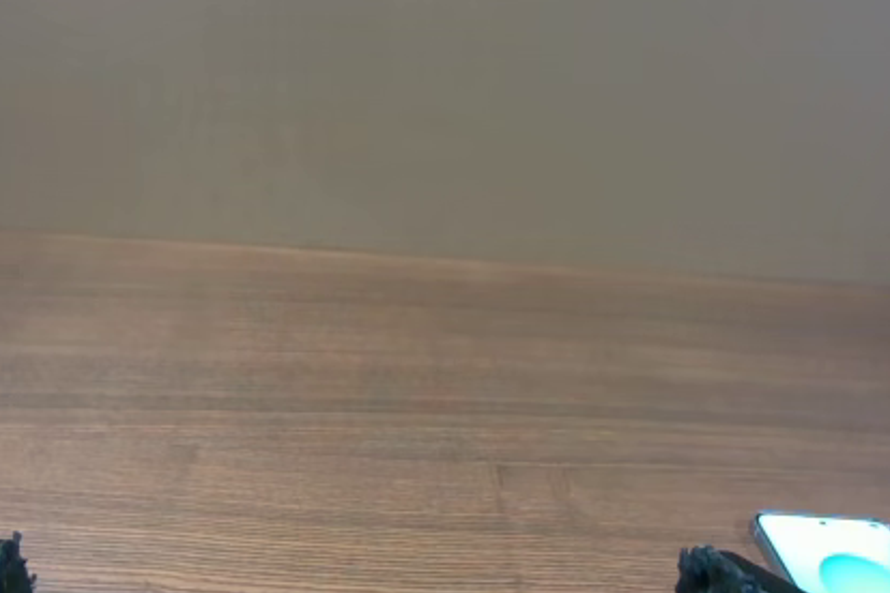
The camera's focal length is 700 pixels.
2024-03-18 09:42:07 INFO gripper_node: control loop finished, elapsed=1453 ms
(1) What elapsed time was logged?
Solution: 1453 ms
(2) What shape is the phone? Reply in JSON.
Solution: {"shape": "rounded rectangle"}
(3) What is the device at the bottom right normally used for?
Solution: Calls, messages and apps
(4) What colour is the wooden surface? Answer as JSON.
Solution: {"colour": "brown"}
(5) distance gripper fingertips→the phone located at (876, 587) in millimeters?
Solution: 334 millimetres
